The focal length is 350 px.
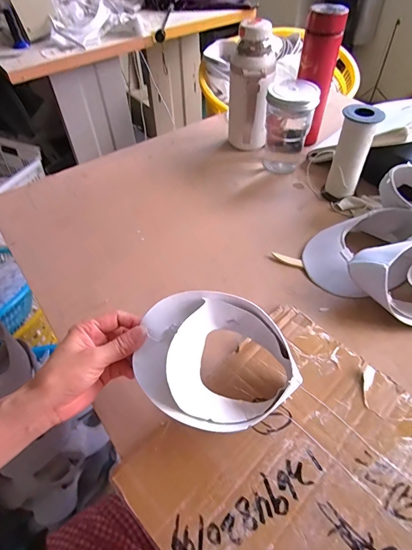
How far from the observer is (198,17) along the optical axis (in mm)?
1538

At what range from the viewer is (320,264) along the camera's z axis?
0.50 meters

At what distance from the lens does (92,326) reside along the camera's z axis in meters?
0.35

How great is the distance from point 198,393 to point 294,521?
137 millimetres

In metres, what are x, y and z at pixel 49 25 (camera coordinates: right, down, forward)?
(-0.572, -0.910, 1.290)

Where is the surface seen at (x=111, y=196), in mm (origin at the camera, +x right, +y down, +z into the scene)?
(-161, -134, 602)

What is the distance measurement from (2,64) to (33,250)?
0.99 m

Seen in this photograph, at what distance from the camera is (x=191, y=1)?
1539 mm

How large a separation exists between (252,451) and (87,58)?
141.1 cm

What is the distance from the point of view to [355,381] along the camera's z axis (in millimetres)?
389

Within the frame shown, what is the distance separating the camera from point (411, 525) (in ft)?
1.00

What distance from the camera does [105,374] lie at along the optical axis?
1.185 feet

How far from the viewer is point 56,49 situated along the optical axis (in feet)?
4.12

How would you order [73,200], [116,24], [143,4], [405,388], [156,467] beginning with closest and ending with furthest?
[156,467]
[405,388]
[73,200]
[116,24]
[143,4]

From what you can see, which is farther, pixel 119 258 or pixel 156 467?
pixel 119 258

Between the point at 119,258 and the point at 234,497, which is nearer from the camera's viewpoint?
the point at 234,497

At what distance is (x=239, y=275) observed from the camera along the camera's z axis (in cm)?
49.2

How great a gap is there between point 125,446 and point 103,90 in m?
1.46

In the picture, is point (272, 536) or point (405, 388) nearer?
point (272, 536)

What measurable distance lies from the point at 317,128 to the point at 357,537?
2.200 ft

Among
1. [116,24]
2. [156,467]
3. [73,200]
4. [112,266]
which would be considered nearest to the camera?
[156,467]

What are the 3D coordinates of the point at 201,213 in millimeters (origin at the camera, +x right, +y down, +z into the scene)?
(-8, -101, 575)

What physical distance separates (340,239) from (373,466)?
296mm
